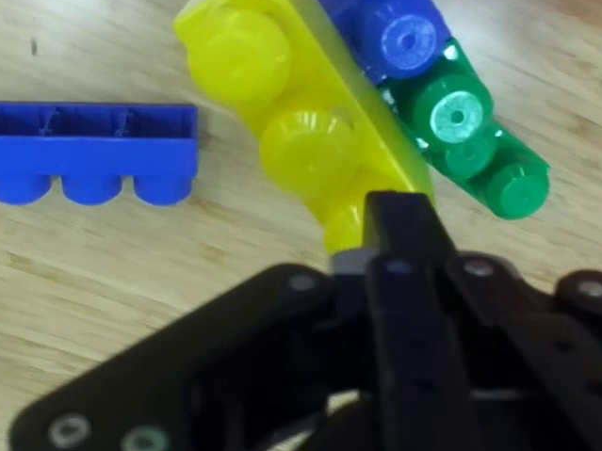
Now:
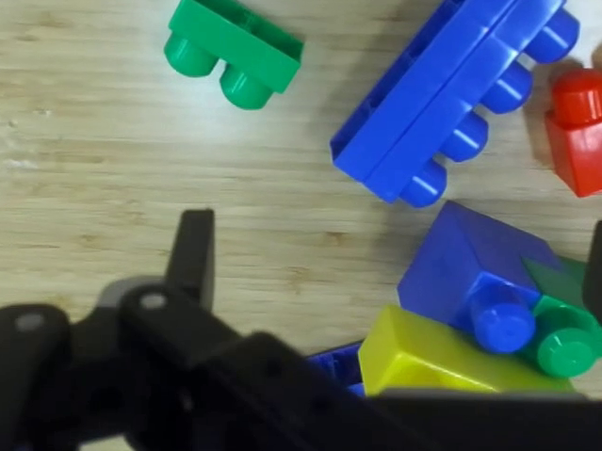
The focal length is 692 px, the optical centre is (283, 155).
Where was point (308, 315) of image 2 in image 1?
[113, 46]
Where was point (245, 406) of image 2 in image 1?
on the gripper
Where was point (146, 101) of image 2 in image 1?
out of view
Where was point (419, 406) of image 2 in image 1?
on the gripper
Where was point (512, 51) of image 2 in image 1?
out of view
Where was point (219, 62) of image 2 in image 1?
out of view
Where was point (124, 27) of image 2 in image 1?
out of view
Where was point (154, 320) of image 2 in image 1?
on the gripper
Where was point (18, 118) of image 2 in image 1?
out of view
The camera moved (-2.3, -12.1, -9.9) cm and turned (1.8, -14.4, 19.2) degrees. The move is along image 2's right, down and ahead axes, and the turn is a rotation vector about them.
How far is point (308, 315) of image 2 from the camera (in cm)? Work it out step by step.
Same point in image 1: (113, 46)
Lens distortion: small
Without the rotation = (113, 46) rotated by (-1.8, 14.4, -19.2) degrees = (266, 102)
Parallax in y = 102 - 315 = -213 px
Pixels from centre = 102 - 155 = -53 px
Depth = (focal length * move down - pixels from centre * move ahead) / parallax = (692 * (-12.1) - (-53) * (-9.9)) / (-213) = (-8373.2 - 524.7) / (-213) = -8897.9 / (-213) = 41.8 cm
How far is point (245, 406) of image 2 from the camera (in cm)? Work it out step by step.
Same point in image 1: it moves with the camera, so can't triangulate
Depth ≈ 8.6 cm
